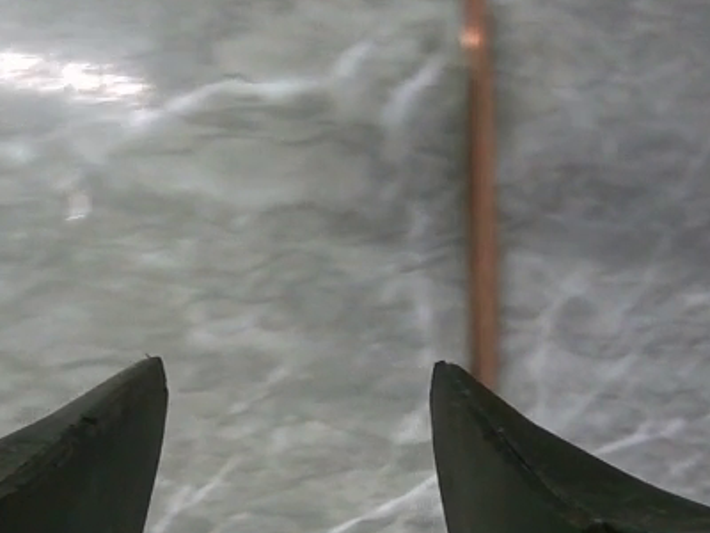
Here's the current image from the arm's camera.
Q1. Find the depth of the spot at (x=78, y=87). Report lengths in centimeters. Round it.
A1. Roughly 17 centimeters.

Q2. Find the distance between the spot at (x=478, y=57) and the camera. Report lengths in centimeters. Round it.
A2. 16 centimeters from the camera.

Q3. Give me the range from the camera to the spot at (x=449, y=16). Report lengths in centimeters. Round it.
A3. That's 16 centimeters.

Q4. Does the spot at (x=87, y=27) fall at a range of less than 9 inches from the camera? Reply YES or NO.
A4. YES

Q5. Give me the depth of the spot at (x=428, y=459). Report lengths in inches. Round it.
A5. Close to 9 inches.

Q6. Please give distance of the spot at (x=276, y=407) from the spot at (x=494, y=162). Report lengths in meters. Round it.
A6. About 0.10 meters.

